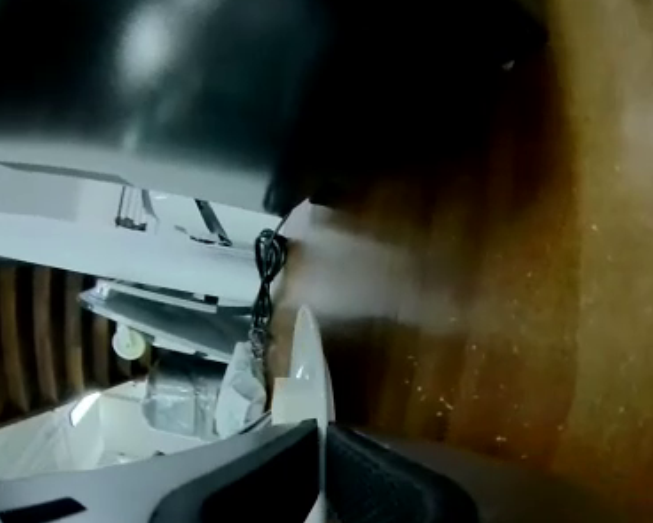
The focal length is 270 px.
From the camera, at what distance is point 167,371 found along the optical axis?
7.527 feet

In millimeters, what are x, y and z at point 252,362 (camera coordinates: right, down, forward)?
(-127, 174, 432)

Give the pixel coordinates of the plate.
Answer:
[304, 362]

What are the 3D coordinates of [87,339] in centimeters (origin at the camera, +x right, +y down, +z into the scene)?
(-286.9, 87.5, 247.3)

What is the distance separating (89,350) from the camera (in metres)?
2.517

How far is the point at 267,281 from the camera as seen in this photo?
442 millimetres

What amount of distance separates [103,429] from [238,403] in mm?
5362

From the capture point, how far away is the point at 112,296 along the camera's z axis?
1.014 metres

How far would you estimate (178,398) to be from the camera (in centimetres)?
214.5

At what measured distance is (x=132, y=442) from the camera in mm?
3344

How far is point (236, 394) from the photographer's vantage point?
347mm

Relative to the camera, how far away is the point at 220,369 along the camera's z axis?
2457 mm
